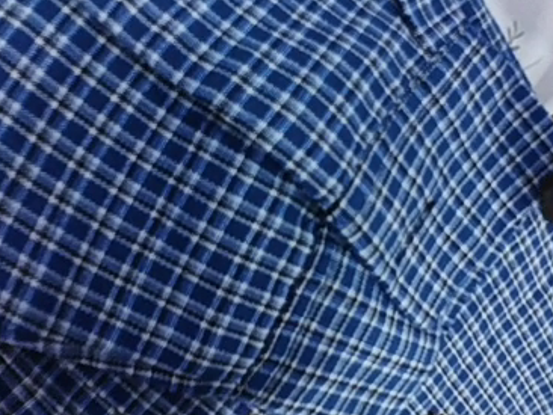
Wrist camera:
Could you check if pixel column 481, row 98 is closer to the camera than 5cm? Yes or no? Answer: no
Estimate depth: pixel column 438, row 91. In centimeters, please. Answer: 11.3cm
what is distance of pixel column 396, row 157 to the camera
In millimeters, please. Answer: 108mm
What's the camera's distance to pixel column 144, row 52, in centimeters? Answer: 8.6cm
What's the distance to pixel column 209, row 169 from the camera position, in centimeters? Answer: 9.6cm
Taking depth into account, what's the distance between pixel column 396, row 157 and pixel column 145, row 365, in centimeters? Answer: 6.8cm
